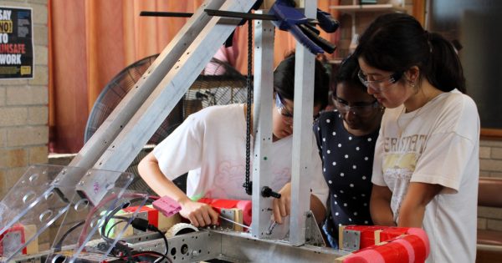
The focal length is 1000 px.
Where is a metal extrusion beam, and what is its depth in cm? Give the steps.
Location: (263, 123)
Opposite edges: (259, 237), (261, 12)
Apparent size = √((261 − 259)² + (237 − 12)²) = 225 px
Actual size ≈ 59.2 cm
Depth = focal length × actual size / apparent size = 1000 × 59.2 / 225 = 263.1 cm
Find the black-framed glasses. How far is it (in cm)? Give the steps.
Location: (379, 82)
Opposite edges: (361, 81), (400, 78)
Apparent size = √((400 − 361)² + (81 − 78)²) = 39 px
Actual size ≈ 10.5 cm
Depth = focal length × actual size / apparent size = 1000 × 10.5 / 39 = 269.2 cm
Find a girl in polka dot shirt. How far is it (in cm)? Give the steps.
Location: (349, 150)
Opposite edges: (337, 247), (352, 58)
Apparent size = √((352 − 337)² + (247 − 58)²) = 190 px
Actual size ≈ 58.2 cm
Depth = focal length × actual size / apparent size = 1000 × 58.2 / 190 = 306.3 cm
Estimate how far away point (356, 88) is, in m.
2.95
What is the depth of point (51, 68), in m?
4.07
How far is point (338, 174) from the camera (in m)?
3.07
